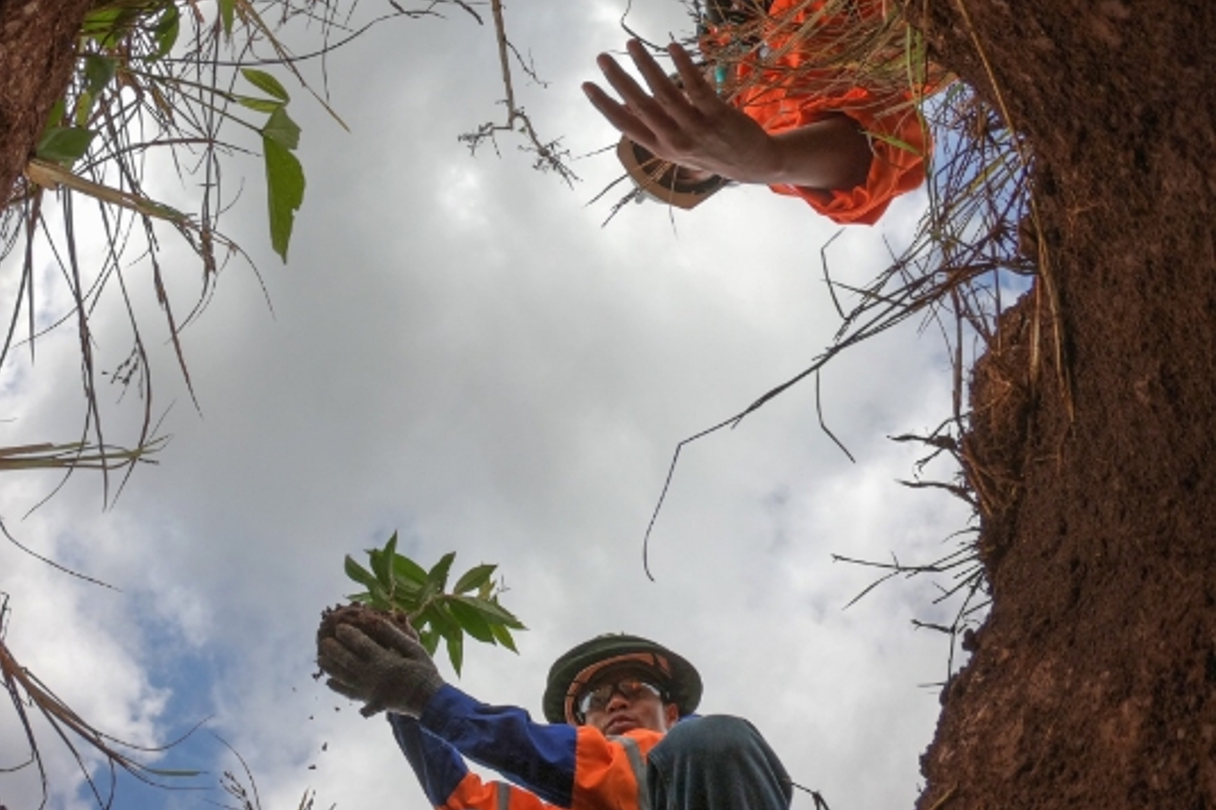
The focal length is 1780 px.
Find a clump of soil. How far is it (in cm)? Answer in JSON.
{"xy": [359, 620], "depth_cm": 241.2}
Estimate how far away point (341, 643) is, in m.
2.37
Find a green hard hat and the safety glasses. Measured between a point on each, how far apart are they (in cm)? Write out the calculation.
Green hard hat: at (618, 656), depth ≈ 300.8 cm
Safety glasses: at (611, 690), depth ≈ 296.3 cm
Gap across the image ≈ 5.2 cm
Depth gap = 300.8 − 296.3 = 4.5 cm
Straight-line distance = √(gap across the image² + depth gap²) = √(5.2² + 4.5²) = 6.9 cm
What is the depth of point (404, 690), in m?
2.33
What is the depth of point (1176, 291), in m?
1.47
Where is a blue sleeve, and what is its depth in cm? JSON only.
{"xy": [507, 743], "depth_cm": 223.1}
